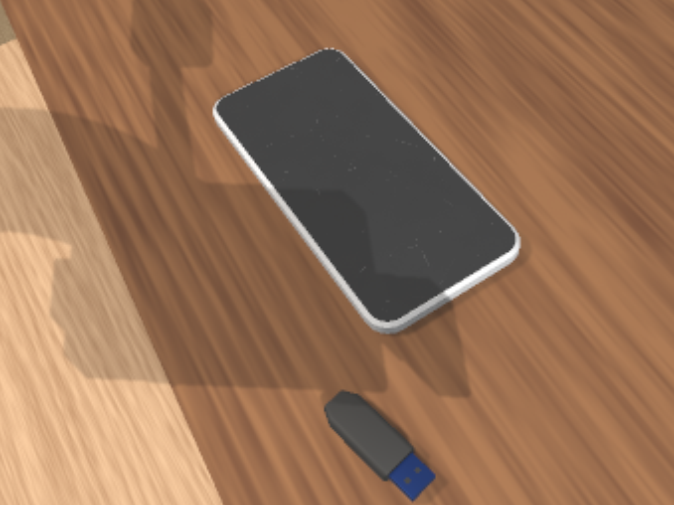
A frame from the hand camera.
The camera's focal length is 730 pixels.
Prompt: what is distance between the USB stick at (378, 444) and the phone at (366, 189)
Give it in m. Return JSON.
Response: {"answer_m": 0.119}

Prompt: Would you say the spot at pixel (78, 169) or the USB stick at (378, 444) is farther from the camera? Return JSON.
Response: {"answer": "spot at pixel (78, 169)"}

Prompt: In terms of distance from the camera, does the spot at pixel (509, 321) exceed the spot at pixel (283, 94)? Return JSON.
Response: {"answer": false}

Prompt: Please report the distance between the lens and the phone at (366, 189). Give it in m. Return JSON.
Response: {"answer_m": 0.331}

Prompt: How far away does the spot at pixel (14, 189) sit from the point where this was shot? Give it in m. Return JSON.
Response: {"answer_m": 0.364}

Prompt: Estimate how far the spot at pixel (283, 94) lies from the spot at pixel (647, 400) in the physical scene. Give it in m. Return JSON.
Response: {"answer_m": 0.222}

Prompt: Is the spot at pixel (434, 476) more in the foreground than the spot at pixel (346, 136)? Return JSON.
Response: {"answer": true}

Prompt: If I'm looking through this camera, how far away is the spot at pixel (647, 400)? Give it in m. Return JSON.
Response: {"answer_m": 0.273}

